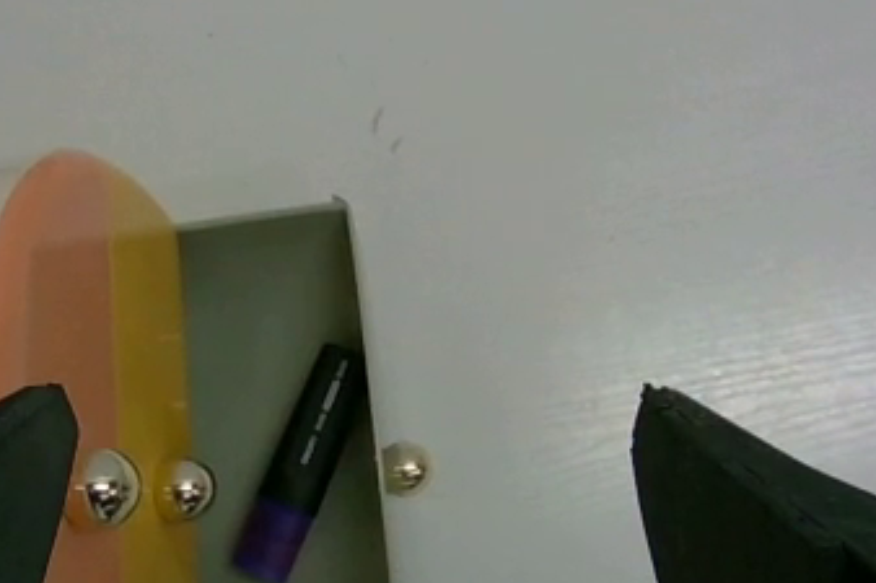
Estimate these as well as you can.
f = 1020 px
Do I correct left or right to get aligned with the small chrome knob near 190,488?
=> left
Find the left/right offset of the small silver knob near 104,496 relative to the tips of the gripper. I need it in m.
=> 0.070 m left
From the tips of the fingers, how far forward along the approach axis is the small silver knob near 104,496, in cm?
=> roughly 5.2 cm
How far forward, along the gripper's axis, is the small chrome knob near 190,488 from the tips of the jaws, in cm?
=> roughly 8.8 cm
